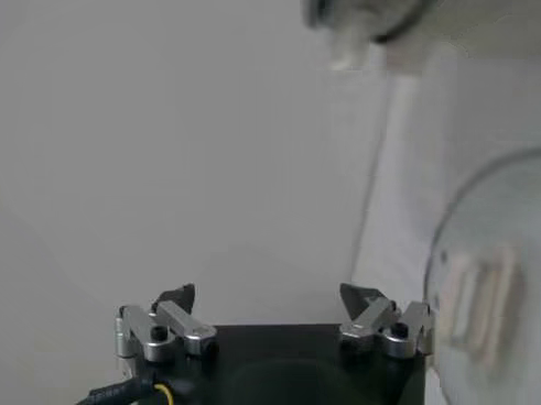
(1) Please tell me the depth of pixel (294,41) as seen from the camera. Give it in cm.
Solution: Approximately 64.5 centimeters
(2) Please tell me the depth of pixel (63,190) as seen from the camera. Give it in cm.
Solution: Approximately 66.8 centimeters
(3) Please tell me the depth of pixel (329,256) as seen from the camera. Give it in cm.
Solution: Approximately 73.8 centimeters
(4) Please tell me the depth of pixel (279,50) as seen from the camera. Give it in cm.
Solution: Approximately 64.6 centimeters
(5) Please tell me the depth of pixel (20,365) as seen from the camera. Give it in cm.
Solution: Approximately 74.3 centimeters
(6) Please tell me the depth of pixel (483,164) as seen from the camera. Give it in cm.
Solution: Approximately 43.2 centimeters
